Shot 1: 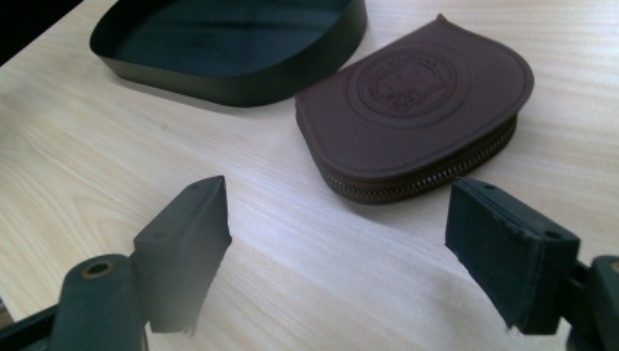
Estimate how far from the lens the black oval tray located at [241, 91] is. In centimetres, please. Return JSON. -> {"value_cm": 21.5}
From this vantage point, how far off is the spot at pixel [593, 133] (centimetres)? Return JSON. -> {"value_cm": 14.5}
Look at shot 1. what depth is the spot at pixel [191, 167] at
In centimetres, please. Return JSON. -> {"value_cm": 21.2}
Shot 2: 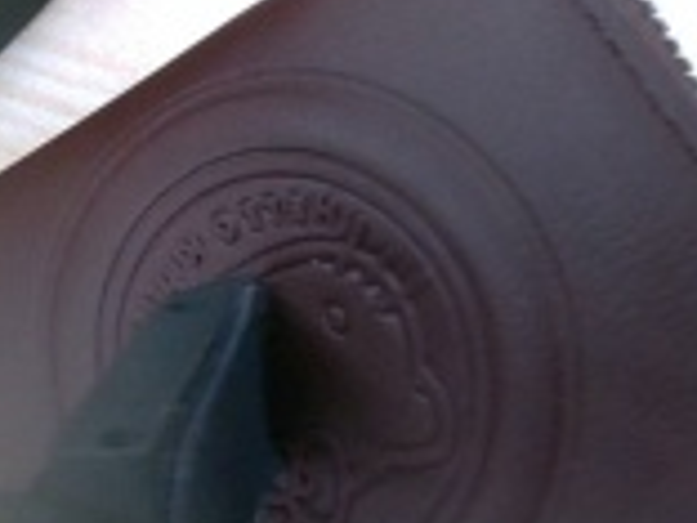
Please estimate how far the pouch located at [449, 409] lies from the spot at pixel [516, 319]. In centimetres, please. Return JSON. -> {"value_cm": 1.2}
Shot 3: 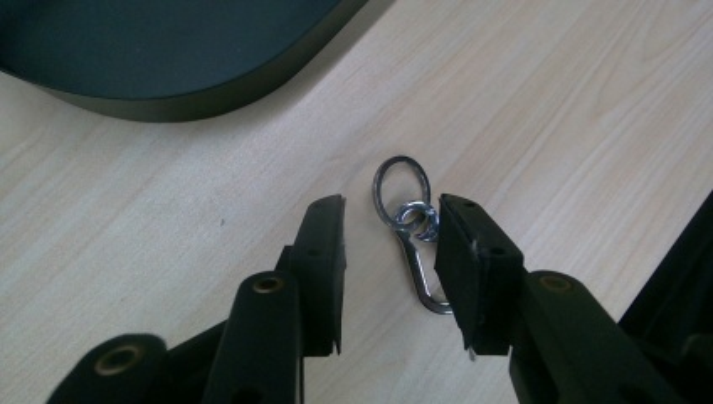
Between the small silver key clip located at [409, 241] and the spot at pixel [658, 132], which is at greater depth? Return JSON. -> {"value": "spot at pixel [658, 132]"}
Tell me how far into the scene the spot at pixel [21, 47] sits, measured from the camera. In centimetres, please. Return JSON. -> {"value_cm": 13.3}
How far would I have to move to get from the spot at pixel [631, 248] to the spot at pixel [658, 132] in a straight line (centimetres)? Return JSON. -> {"value_cm": 6.0}
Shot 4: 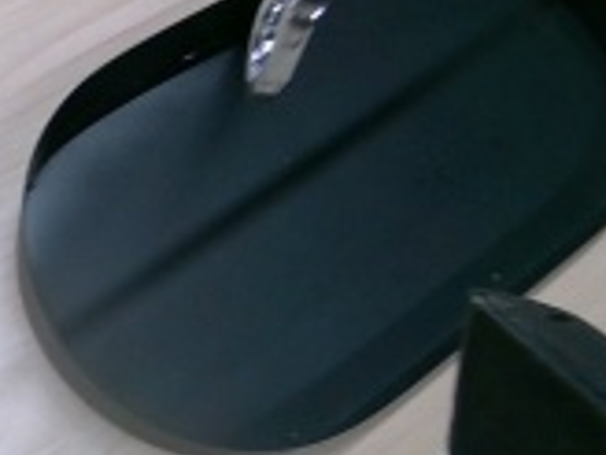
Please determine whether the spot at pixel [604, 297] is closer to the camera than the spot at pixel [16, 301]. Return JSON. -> {"value": false}
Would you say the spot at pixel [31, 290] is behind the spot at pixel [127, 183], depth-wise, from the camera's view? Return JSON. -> {"value": false}
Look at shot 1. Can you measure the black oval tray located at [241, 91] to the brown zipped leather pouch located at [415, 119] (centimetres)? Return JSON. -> {"value_cm": 12.1}
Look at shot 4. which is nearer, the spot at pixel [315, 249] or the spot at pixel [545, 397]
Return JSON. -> {"value": "spot at pixel [545, 397]"}
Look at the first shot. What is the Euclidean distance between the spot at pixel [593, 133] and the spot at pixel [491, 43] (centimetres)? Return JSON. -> {"value_cm": 6.3}
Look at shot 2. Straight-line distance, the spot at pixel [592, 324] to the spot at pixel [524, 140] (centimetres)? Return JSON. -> {"value_cm": 1.9}
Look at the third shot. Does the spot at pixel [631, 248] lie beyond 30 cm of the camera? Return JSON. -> {"value": false}
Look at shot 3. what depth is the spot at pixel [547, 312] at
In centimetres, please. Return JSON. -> {"value_cm": 6.3}
